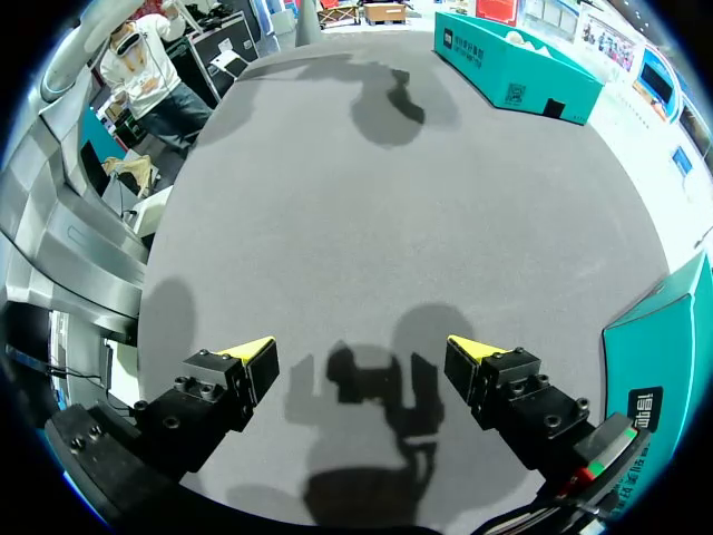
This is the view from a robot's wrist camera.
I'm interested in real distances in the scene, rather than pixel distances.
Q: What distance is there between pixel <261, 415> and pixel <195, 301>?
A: About 153 millimeters
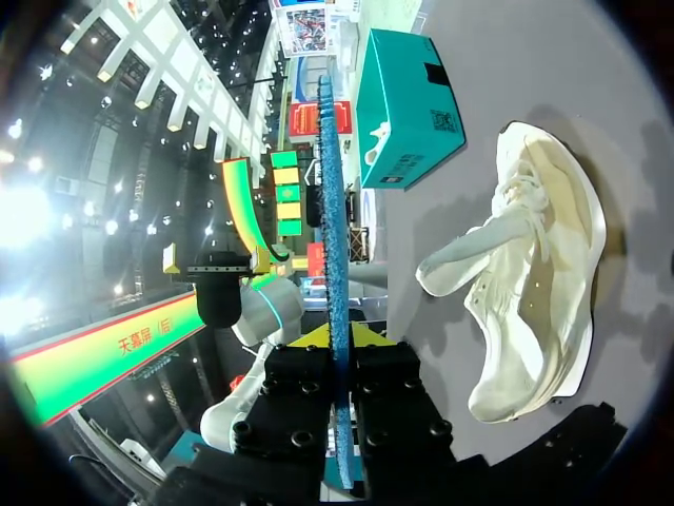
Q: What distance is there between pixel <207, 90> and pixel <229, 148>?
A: About 2314 millimeters
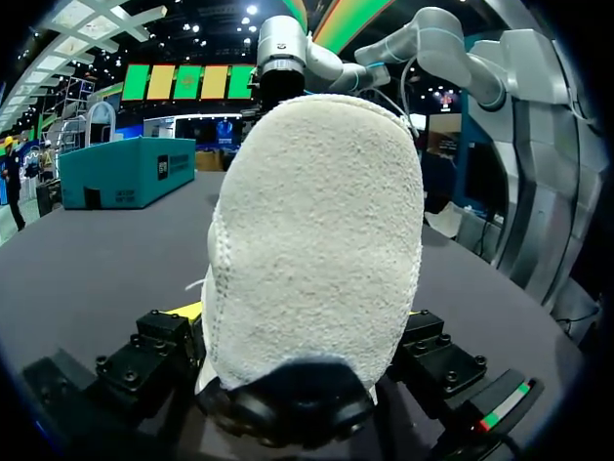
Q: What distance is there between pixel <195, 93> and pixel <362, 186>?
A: About 6155 millimeters
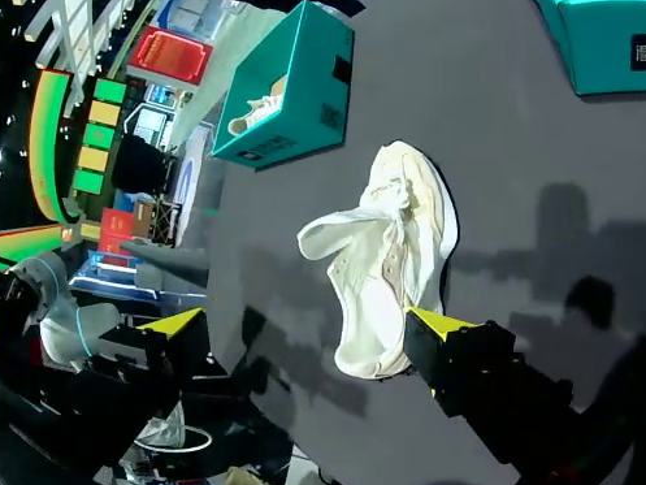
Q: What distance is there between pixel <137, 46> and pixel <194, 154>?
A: About 3963 millimeters
